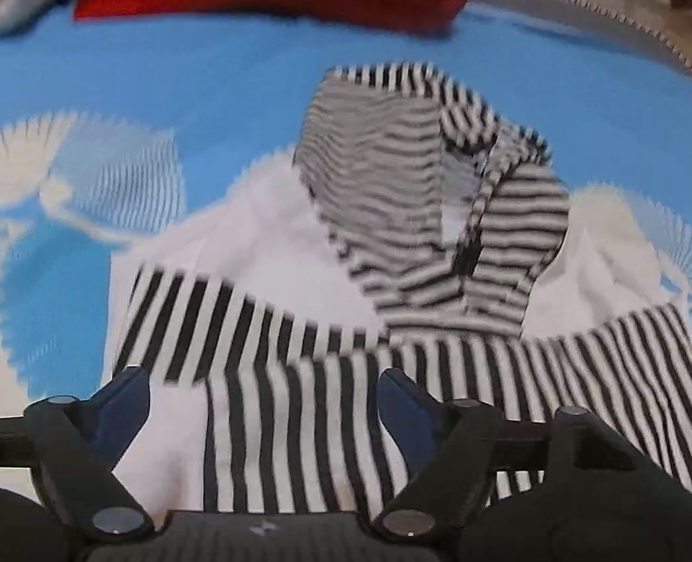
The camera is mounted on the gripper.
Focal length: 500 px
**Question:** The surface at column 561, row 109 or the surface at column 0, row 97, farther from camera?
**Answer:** The farther one is the surface at column 561, row 109.

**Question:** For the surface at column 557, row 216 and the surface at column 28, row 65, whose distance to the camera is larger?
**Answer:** It would be the surface at column 28, row 65.

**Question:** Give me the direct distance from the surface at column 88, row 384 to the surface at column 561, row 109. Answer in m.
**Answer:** Estimated: 0.628m.

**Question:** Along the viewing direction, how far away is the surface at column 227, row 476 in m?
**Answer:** 0.246m or so.

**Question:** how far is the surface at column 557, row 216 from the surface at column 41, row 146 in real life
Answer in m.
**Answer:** Just about 0.459m.

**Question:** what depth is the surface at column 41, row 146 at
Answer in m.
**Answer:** It's about 0.381m away.

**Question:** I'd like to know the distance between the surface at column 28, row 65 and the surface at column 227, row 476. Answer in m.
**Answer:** They're about 0.539m apart.

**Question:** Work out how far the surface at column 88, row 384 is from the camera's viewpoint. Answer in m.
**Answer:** Close to 0.261m.

